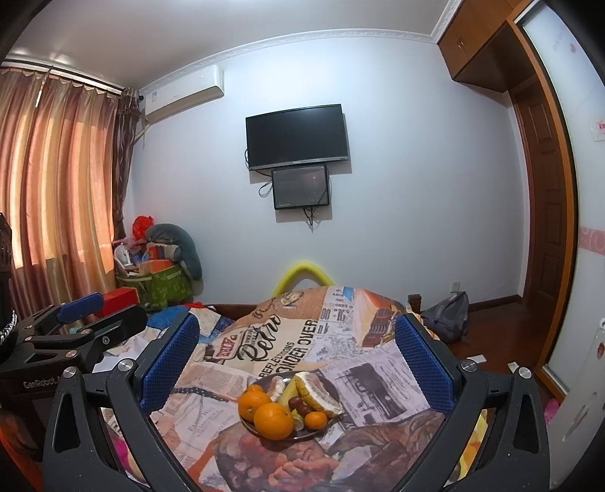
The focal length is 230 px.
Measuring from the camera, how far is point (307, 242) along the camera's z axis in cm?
173.0

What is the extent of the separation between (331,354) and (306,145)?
1.400 m

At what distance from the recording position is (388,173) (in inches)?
60.77

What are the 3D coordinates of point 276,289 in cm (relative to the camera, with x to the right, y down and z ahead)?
(-15.0, 30.1, 182.5)

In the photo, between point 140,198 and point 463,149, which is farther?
point 140,198

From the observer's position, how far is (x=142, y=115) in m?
1.761

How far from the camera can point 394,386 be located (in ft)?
1.341

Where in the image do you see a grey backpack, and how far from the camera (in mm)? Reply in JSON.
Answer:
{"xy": [447, 315], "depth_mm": 1309}

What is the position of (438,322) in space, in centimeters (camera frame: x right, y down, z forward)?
(95.8, 47.4, 130.5)

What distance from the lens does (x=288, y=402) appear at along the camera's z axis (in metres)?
0.356

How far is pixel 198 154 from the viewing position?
174.4cm

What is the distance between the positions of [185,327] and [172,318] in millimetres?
1210

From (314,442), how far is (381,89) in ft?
6.685

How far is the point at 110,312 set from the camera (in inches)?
35.16

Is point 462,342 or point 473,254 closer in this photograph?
point 462,342

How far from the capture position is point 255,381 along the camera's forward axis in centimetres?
45.2

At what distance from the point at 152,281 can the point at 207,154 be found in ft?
3.589

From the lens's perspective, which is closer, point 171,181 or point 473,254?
point 473,254
